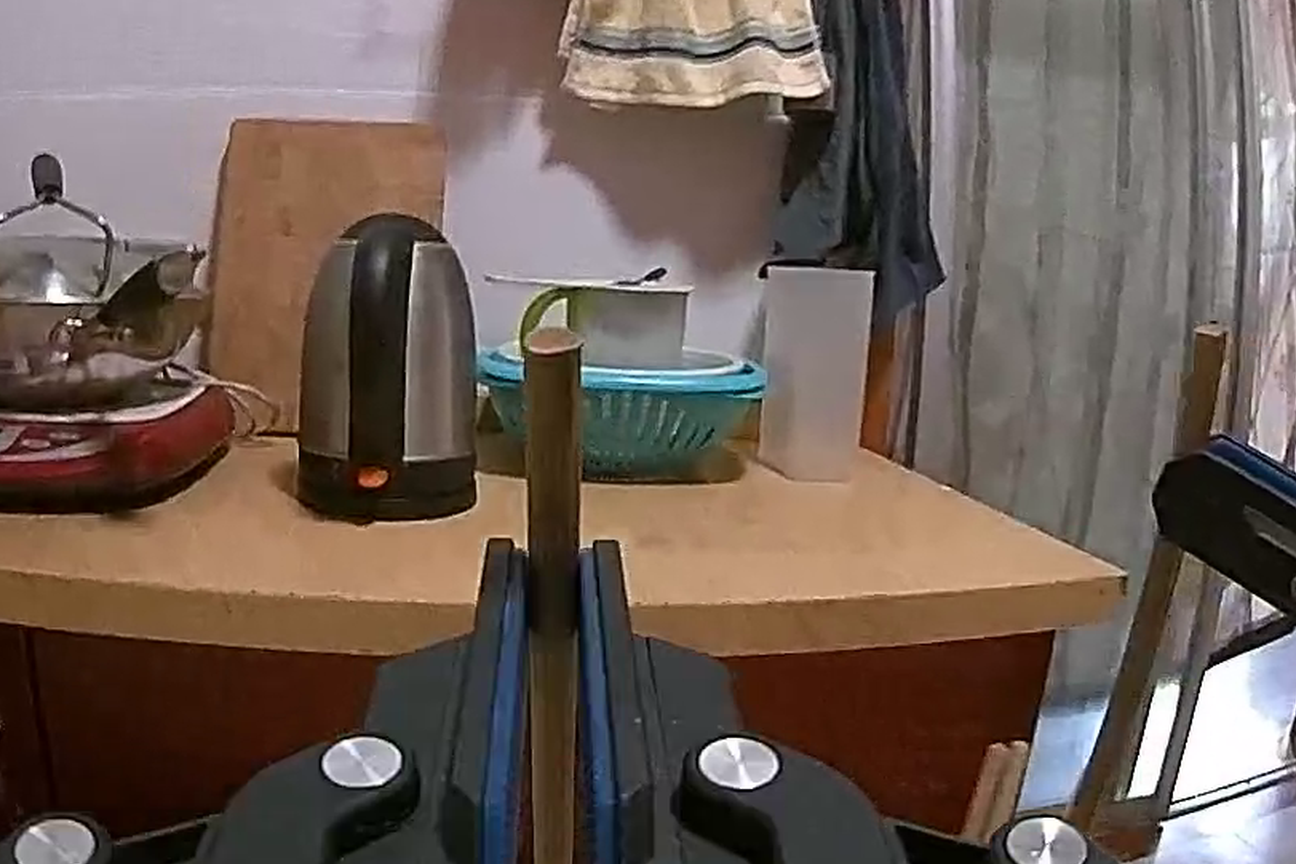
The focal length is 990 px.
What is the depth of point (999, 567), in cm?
66.4
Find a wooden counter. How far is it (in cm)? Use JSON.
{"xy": [713, 559], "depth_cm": 68.8}
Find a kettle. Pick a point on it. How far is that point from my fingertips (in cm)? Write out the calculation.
Where the fingertips would meet: at (551, 586), depth ≈ 13.1 cm
Kettle: at (390, 360), depth ≈ 73.1 cm
Ahead = object depth − fingertip depth = 73.1 − 13.1 = 60.0 cm
Right of the fingertips ≈ -12.1 cm
Down from the fingertips ≈ -1.2 cm
Total distance = √(ahead² + right² + down²) = √(60.0² + (-12.1)² + (-1.2)²) = 61.2 cm
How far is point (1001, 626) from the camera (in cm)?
62.3
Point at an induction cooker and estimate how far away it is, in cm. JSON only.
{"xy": [42, 449], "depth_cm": 68.2}
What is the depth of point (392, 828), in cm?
7.3
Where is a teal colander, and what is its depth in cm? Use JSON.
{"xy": [619, 403], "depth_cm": 88.5}
